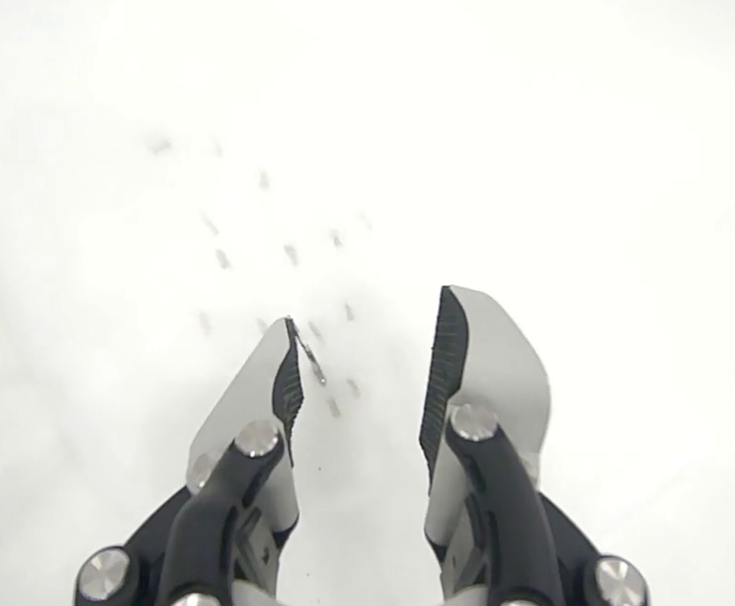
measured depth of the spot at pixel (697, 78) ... 0.198 m
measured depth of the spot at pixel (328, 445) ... 0.158 m
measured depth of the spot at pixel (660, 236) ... 0.184 m
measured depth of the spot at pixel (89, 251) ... 0.160 m
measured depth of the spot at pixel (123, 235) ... 0.162 m
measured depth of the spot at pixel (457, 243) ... 0.174 m
